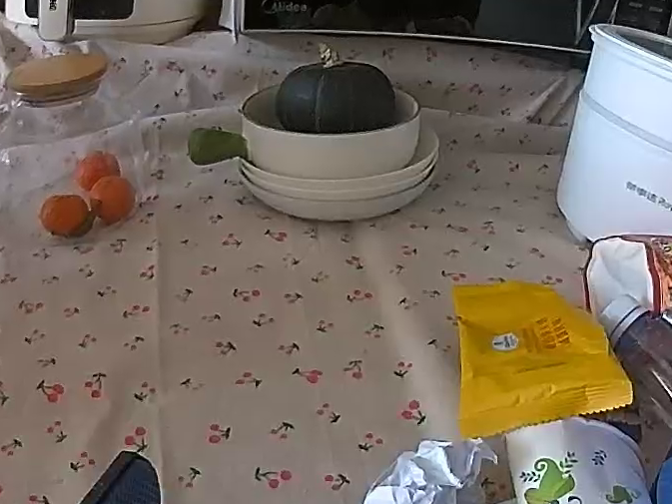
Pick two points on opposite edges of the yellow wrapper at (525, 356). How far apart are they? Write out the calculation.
Actual size ≈ 7.0 cm
Edge pixels: (460, 362), (608, 349)
Size in the image = √((608 - 460)² + (362 - 349)²) = 149 px
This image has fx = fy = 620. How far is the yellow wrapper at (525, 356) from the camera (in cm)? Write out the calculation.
Distance = focal length · actual size / size in the image = 620 · 7.0 / 149 = 29.1 cm
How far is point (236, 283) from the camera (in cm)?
41.2
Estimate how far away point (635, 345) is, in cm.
32.0
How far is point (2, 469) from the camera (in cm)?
25.9
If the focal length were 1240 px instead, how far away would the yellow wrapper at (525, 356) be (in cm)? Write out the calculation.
Distance = focal length · actual size / size in the image = 1240 · 7.0 / 149 = 58.3 cm
